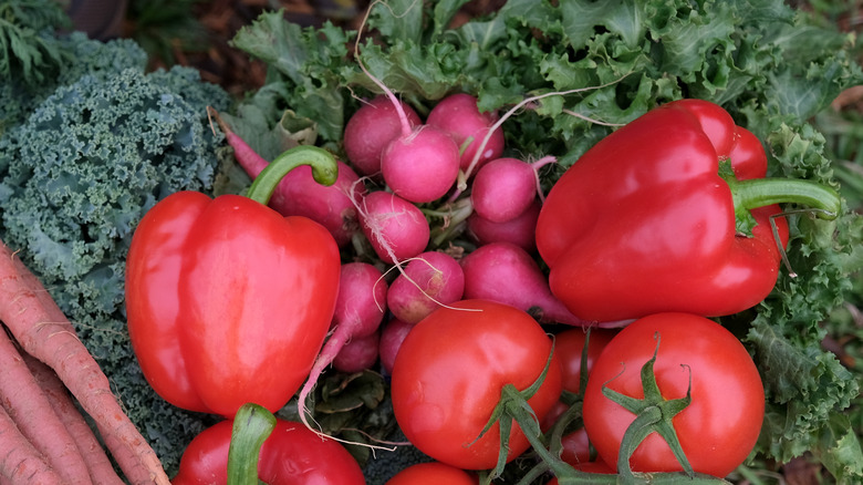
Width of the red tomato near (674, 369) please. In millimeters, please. 66
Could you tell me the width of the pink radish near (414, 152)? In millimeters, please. 32
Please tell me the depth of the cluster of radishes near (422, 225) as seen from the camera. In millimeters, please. 447
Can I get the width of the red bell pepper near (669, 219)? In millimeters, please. 82
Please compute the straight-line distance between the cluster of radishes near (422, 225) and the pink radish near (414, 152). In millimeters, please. 35
